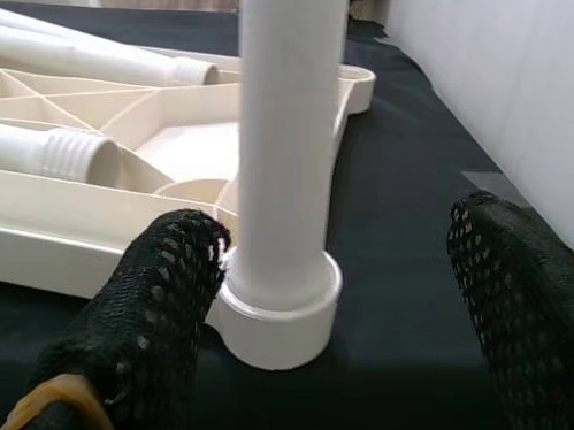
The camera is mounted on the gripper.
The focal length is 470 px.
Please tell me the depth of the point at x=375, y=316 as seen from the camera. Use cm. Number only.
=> 22.1
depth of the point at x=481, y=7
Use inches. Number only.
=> 17.0
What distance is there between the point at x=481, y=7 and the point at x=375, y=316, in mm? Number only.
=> 355
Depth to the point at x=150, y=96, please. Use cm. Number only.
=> 37.8
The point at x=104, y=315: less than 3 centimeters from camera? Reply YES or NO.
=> NO
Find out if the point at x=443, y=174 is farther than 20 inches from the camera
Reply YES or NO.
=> NO
